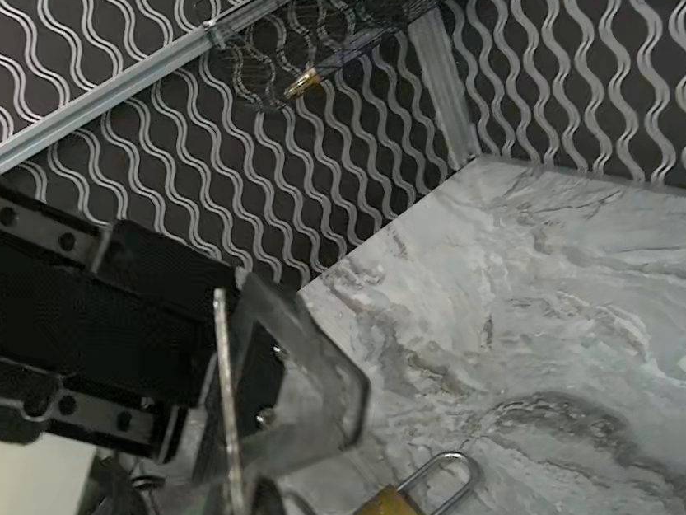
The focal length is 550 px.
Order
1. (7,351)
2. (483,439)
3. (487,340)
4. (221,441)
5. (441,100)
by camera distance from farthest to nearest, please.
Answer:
1. (441,100)
2. (487,340)
3. (483,439)
4. (221,441)
5. (7,351)

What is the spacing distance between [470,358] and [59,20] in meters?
0.63

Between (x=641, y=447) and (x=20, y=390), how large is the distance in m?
0.52

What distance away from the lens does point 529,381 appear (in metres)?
0.62

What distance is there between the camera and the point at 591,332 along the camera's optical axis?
2.093 feet

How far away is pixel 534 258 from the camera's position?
759mm

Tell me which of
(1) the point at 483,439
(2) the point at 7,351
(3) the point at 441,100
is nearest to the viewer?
(2) the point at 7,351

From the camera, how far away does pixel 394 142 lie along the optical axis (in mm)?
999

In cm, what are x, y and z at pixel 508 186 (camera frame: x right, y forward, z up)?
(24.3, 90.5, 10.7)

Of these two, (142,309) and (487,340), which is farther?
(487,340)

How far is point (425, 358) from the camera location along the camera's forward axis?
682 millimetres

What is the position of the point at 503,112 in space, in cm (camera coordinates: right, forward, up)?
(25.6, 96.5, 23.0)

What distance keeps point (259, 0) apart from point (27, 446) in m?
0.73

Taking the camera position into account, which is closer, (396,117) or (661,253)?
(661,253)

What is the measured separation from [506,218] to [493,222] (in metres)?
0.02

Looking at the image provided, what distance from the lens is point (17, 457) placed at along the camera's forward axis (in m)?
0.15

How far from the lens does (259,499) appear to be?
0.09 metres

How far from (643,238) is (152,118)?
633 millimetres

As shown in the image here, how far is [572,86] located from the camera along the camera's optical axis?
2.748ft

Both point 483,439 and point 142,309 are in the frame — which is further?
point 483,439

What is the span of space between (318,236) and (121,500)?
20.89 inches

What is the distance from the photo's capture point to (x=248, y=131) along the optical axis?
2.729 feet

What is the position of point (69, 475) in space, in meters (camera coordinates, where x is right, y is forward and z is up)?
(-0.083, 0.162, -0.062)
